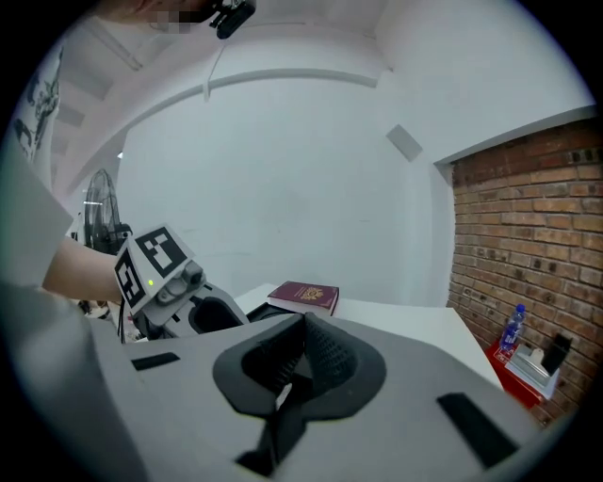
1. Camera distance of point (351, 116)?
approximately 31.1in
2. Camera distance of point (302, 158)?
approximately 31.6in
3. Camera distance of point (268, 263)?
approximately 33.2in
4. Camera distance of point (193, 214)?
approximately 31.5in
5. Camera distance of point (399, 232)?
approximately 34.2in
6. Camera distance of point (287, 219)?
approximately 32.5in
